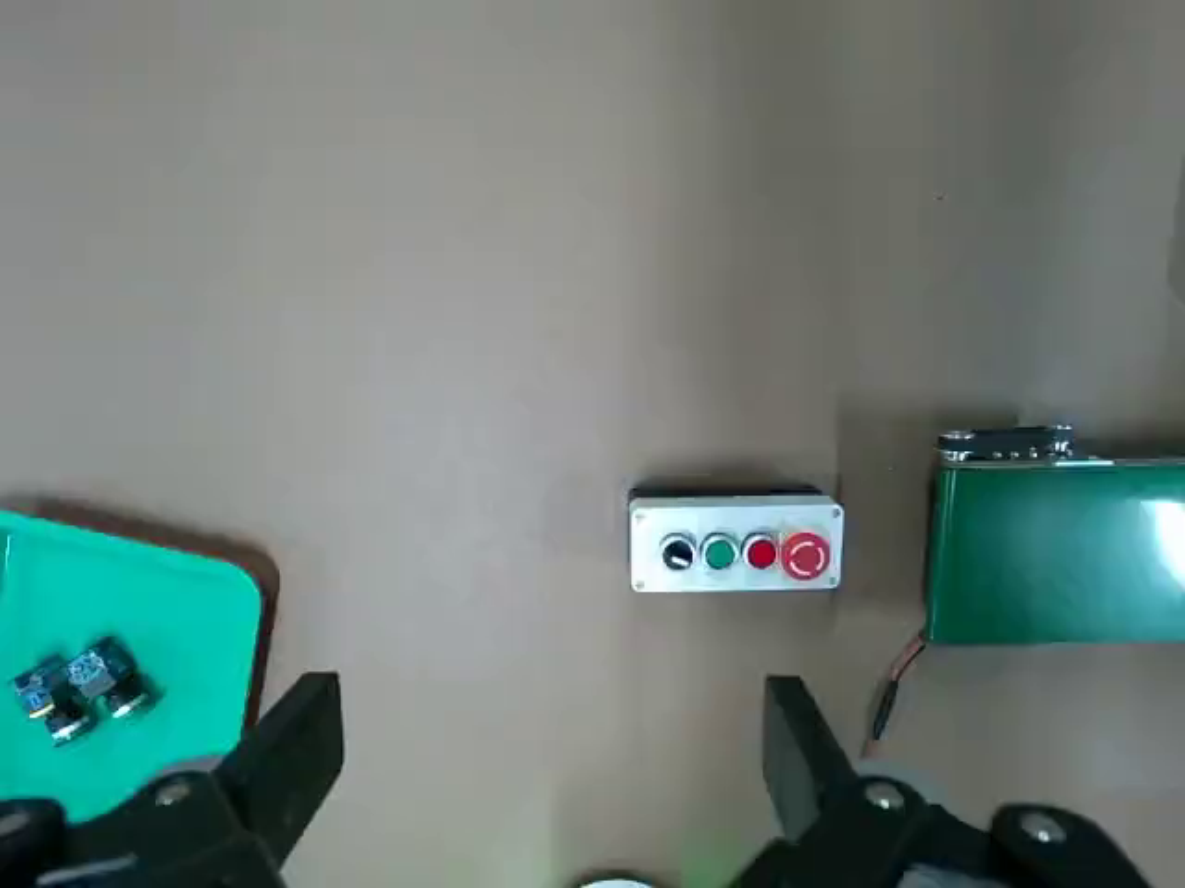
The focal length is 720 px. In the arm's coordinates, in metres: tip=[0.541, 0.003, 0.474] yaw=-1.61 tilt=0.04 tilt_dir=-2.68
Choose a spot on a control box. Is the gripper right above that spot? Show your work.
Control box: at (754, 541)
Spot straight below the gripper: (584, 423)
Gap right in the picture ≈ 0.135 m
Gap up in the picture ≈ -0.087 m
Picture right, in the arm's axes = (cos(yaw), sin(yaw)) = (cos(-1.61), sin(-1.61)) = (-0.039, -0.999)
Picture up, in the arm's axes = (-sin(yaw), cos(yaw)) = (0.999, -0.039)
Move = gap right * picture right + gap up * picture up = 0.135 * (-0.039, -0.999) + (-0.087) * (0.999, -0.039) = (-0.092, -0.131) m
New position = tip + move = (0.541, 0.003) + (-0.092, -0.131) = (0.449, -0.128) m
Distance to move = sqrt((-0.092)^2 + (-0.131)^2) = 0.160 m
Lined up (within 0.02 m)? 0.160 >= 0.02, so no
